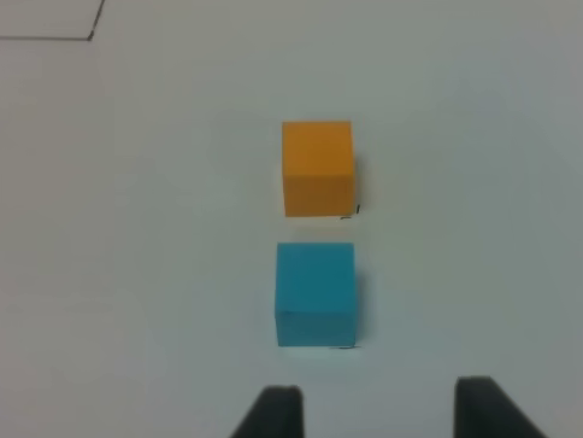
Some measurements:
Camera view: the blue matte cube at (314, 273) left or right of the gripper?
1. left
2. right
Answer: 1
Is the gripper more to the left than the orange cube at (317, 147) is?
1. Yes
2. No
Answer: 2
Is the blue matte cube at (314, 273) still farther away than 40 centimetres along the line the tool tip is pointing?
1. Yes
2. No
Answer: 2
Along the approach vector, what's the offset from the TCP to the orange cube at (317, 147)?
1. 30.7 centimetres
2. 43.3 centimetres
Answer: 1
